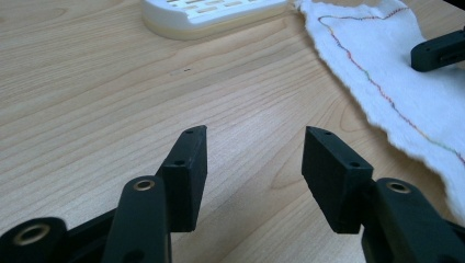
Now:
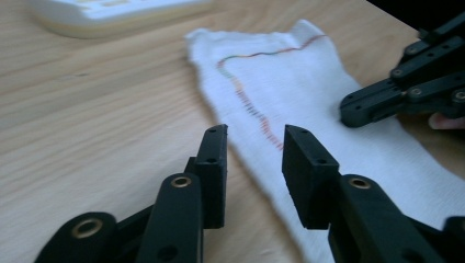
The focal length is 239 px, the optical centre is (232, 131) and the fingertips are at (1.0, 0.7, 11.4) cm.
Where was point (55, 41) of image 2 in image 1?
[163, 43]
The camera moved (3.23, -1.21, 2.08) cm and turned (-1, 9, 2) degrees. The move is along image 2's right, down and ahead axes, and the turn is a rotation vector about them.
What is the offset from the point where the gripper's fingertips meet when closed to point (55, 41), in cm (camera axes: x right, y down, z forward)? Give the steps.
Match in image 1: (163, 43)
Lens distortion: small
Corrected for the turn = (163, 43) rotated by (1, -9, -2) degrees = (116, 36)
Disparity in x = 116 - 55 = 61 px
Pixels from centre = 116 - 232 = -116 px
Depth = (focal length * move right - pixels from centre * move ahead) / disparity = (239 * 3.23 - (-116) * 2.08) / 61 = (771.97 - (-241.28)) / 61 = 1013.25 / 61 = 16.6 cm
Right of the camera: about -12.5 cm
Down from the camera: about -6.4 cm
From the fingertips = (right, down, depth) - fingertips = (-12.5, -6.4, 16.6) - (1.0, 0.7, 11.4) = (-13.5, -7.1, 5.2) cm
Would the fingertips close on that exact spot? no
